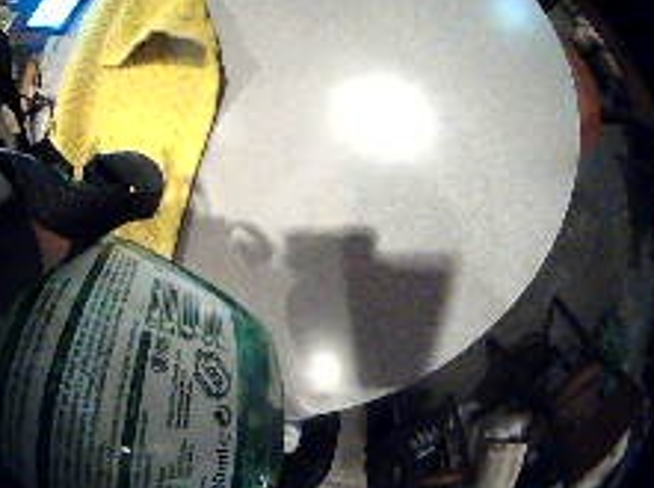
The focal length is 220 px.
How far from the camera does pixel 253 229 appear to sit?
13.0cm

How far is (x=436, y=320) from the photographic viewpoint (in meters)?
0.13

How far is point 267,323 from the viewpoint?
0.15 metres

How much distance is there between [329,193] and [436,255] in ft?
0.22

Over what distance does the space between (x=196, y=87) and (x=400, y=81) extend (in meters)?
0.12

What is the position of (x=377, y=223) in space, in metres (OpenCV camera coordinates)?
(0.027, -0.011, 0.119)

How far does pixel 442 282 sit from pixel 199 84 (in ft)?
0.60

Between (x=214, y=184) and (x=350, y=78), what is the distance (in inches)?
3.92

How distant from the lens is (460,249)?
0.12 meters

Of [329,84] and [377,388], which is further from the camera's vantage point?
[377,388]

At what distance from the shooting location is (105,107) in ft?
0.38

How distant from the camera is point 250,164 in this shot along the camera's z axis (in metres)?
0.12

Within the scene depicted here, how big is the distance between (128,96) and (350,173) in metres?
0.18

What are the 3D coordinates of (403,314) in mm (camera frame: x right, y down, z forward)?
(47, 41, 129)

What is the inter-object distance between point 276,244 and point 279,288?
0.03 meters

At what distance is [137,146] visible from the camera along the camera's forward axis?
0.396ft

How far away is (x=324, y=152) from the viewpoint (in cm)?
11.4

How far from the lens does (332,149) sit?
0.370ft

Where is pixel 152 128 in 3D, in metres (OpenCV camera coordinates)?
(-0.117, -0.086, 0.117)

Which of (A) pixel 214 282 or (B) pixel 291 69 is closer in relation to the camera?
(B) pixel 291 69
